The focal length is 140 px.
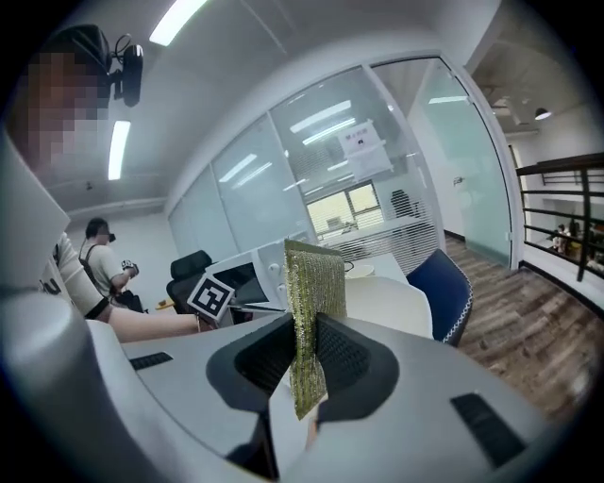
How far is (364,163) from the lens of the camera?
1059mm

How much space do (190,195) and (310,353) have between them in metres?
2.856

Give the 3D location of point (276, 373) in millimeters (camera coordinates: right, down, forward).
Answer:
(-19, 85, 74)

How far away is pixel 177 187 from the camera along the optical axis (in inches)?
81.16

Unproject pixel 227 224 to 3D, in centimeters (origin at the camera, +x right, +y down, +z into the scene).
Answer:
(-104.6, -24.1, 178.9)

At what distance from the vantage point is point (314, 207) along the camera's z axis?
4.400 ft

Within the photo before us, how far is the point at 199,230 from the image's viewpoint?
2078 mm

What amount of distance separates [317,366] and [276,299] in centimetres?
41.9

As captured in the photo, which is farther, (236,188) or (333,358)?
(236,188)

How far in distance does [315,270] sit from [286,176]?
143.0 cm

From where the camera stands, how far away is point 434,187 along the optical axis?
3.008 ft

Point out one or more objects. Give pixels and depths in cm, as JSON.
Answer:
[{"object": "scrubber", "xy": [313, 293], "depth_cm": 10.4}, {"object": "pan", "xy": [360, 271], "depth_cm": 41.5}]

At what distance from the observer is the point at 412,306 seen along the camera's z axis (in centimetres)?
20.5

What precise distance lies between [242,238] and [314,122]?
1543 millimetres

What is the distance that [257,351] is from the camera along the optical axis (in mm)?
61

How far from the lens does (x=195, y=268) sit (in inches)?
39.64

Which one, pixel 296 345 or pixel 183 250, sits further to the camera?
pixel 183 250
